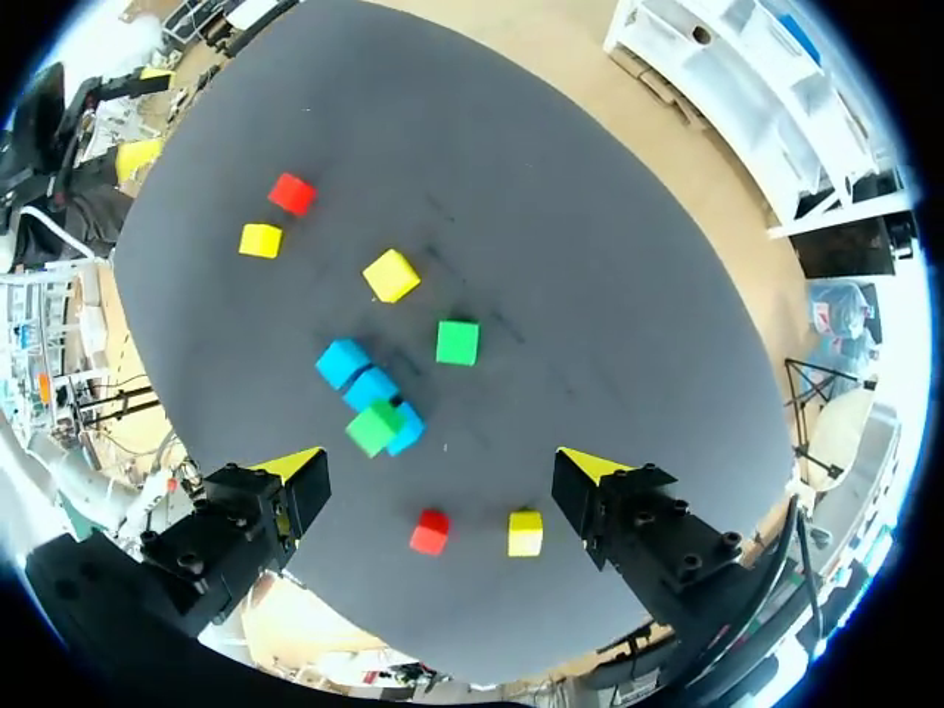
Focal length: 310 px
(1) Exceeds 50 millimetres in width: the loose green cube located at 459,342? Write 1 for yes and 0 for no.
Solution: 0
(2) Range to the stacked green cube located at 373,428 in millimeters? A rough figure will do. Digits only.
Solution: 220
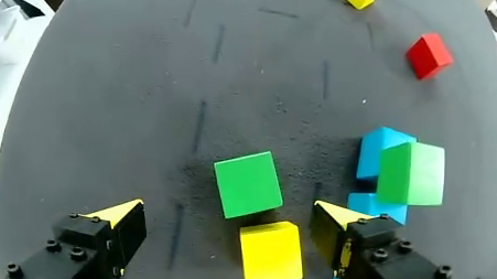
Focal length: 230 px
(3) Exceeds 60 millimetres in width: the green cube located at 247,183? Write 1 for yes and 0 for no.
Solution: 0
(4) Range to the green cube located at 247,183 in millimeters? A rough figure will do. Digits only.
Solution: 113
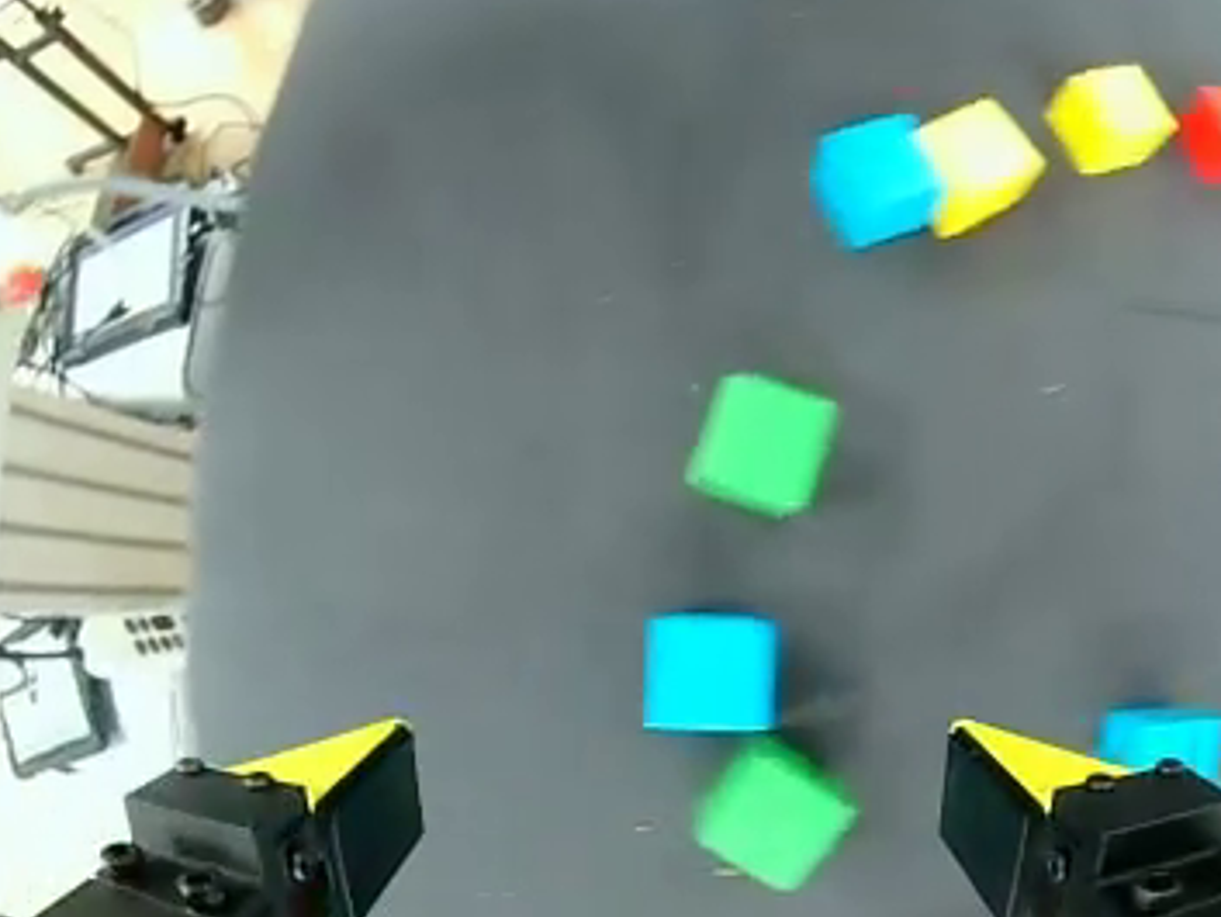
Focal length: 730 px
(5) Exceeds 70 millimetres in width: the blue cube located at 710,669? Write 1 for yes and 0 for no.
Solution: 0
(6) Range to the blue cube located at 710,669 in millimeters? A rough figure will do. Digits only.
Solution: 182
